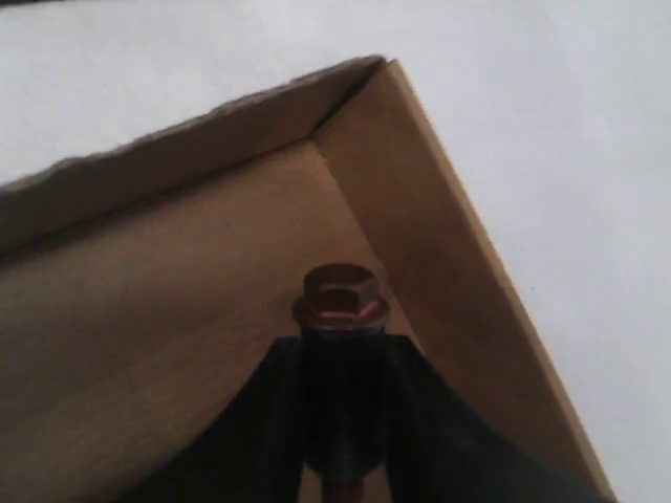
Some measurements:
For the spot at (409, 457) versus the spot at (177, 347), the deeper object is the spot at (177, 347).
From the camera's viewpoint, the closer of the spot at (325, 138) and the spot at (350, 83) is the spot at (350, 83).
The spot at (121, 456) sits 137 millimeters from the camera.
